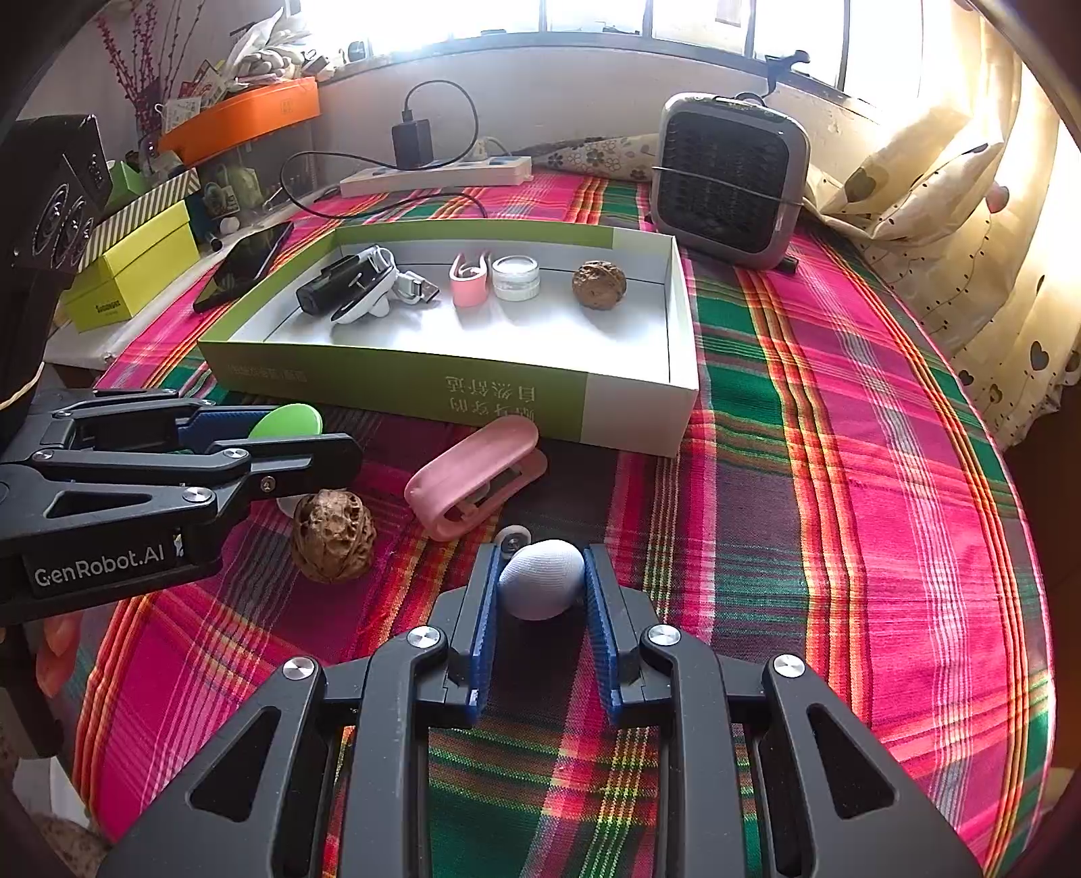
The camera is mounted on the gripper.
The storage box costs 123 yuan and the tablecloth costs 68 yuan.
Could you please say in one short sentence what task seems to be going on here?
Small items seem to be being picked up from the table with grippers, probably to be put in the box.
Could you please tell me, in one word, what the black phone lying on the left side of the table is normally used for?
Communication
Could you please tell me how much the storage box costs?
123 yuan
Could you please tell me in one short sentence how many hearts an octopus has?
An octopus has three hearts.
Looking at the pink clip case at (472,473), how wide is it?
26 millimetres
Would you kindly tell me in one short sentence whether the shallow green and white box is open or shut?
The shallow green and white box is open.
